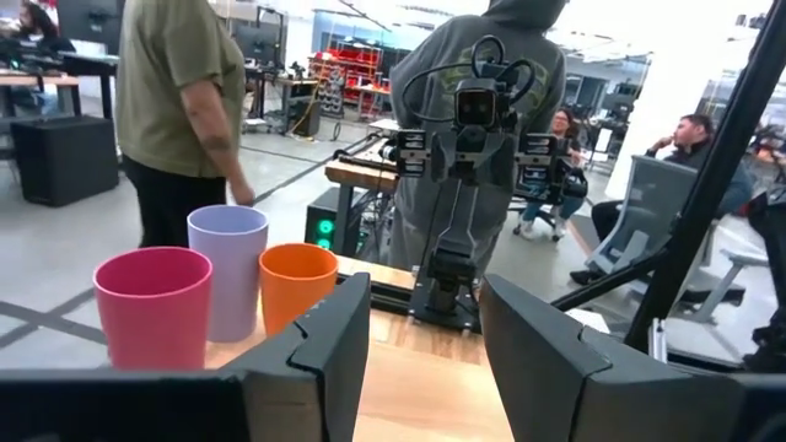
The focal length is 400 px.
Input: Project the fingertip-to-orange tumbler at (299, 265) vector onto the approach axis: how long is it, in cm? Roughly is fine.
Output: 29 cm
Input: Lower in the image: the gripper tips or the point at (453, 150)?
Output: the gripper tips
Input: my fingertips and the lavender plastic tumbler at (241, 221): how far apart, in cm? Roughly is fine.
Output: 36 cm
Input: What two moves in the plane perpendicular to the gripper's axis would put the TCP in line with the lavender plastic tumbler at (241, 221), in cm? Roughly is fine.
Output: 18 cm to the left, then 9 cm down
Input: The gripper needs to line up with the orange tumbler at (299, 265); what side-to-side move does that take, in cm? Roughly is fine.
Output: 12 cm to the left
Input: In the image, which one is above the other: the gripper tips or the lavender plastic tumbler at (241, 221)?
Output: the lavender plastic tumbler at (241, 221)
